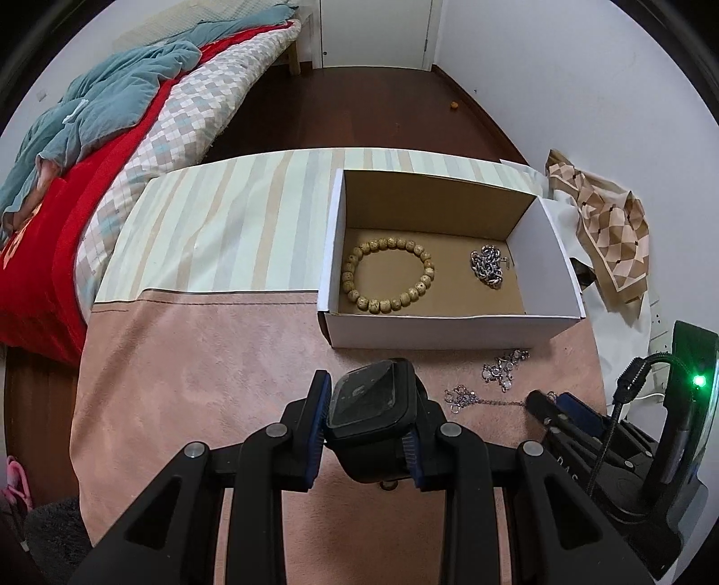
estimated depth of the point at (183, 283) (inches): 8.8
the point at (579, 282) range from camera (inches): 21.7
the point at (499, 402) distance from the point at (421, 88) (inches): 75.9
